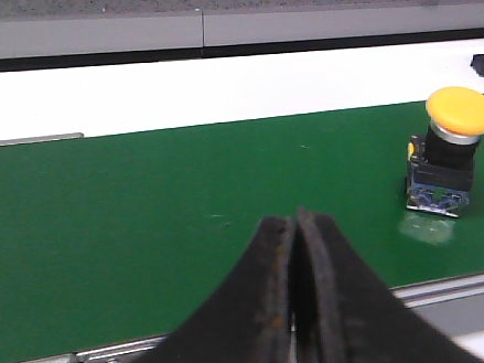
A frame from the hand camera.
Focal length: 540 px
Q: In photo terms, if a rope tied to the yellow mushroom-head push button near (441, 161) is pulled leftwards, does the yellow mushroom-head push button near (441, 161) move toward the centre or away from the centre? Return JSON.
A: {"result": "toward the centre"}
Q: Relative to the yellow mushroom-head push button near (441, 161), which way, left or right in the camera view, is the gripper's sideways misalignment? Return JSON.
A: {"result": "left"}
